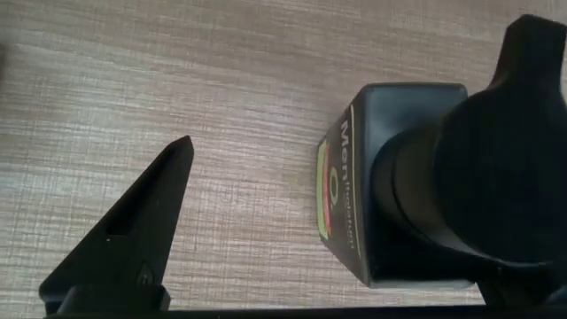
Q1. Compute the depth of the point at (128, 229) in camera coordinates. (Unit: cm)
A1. 7.9 cm

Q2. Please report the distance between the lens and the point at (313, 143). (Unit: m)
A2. 0.206 m

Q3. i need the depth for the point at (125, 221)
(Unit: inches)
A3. 3.2 in

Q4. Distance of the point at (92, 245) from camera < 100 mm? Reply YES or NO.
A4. YES

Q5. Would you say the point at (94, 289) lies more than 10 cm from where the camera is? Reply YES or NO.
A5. NO

